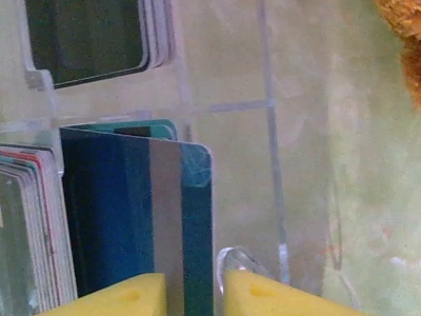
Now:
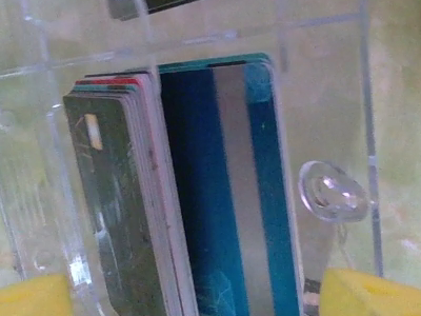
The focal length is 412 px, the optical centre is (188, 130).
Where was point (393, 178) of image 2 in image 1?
[374, 200]
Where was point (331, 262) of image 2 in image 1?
[330, 291]
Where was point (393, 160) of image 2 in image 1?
[372, 183]
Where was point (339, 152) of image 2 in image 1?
[322, 183]
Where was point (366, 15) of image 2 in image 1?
[328, 53]
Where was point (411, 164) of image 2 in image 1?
[388, 185]
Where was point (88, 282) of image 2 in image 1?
out of view
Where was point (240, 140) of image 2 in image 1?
moved
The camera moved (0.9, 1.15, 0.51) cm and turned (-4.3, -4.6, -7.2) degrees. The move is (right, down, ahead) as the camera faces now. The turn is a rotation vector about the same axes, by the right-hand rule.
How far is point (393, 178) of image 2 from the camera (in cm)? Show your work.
In image 1: (374, 200)
Lens distortion: small
Without the rotation = (374, 200) rotated by (4.3, 4.6, 7.2) degrees = (404, 196)
Parallax in y = 196 - 178 = 18 px
Pixels from centre = 196 - 130 = 66 px
Depth = (focal length × move down - pixels from centre × move ahead) / parallax = (412 × 1.15 - 66 × 0.51) / 18 = (473.8 - 33.66) / 18 = 440.14 / 18 = 24.5 cm
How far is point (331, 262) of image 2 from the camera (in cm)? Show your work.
In image 1: (330, 291)
Lens distortion: small
Without the rotation = (330, 291) rotated by (4.3, 4.6, 7.2) degrees = (344, 279)
Parallax in y = 279 - 262 = 17 px
Pixels from centre = 279 - 130 = 149 px
Depth = (focal length × move down - pixels from centre × move ahead) / parallax = (412 × 1.15 - 149 × 0.51) / 17 = (473.8 - 75.99) / 17 = 397.81 / 17 = 23.4 cm
